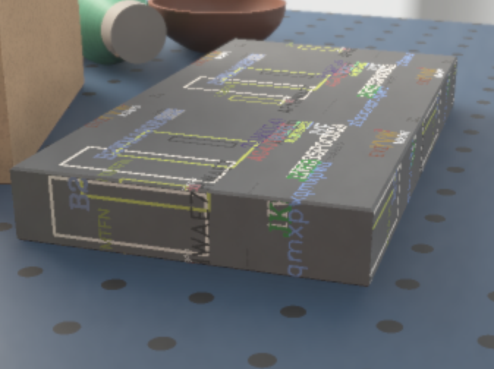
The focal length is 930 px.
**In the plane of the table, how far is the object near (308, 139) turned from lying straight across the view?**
72 deg.

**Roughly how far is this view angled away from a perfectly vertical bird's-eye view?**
70 deg.

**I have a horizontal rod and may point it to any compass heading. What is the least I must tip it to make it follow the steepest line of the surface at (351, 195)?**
0 deg.

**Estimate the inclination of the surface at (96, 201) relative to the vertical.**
0 deg.

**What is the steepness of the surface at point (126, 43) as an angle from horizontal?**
90 deg.

